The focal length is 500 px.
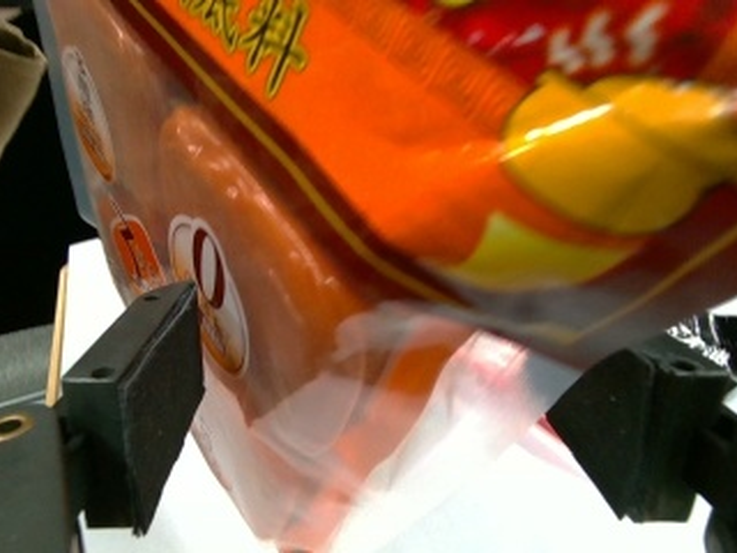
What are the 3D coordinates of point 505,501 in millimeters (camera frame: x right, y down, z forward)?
(63, 104, 237)

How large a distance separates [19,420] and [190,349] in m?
0.030

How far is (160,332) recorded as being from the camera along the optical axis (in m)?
0.075

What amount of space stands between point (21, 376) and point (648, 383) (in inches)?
64.36

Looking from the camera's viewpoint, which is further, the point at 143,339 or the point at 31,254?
the point at 31,254

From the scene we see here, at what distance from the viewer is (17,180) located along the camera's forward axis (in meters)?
1.229

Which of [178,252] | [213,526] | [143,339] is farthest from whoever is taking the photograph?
[213,526]

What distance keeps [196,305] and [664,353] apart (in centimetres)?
7.5

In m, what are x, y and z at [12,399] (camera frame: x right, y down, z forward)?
(-0.952, 0.331, 1.249)

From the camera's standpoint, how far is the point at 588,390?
3.38 inches

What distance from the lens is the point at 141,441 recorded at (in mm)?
66

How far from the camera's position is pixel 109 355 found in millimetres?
67

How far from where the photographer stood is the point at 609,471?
0.268 ft

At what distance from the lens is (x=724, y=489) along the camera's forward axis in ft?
0.221

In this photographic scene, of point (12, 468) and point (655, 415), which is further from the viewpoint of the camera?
point (655, 415)

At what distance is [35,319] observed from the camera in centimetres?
143.7

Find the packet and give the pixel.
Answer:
(388, 173)

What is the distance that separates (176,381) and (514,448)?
0.730 ft
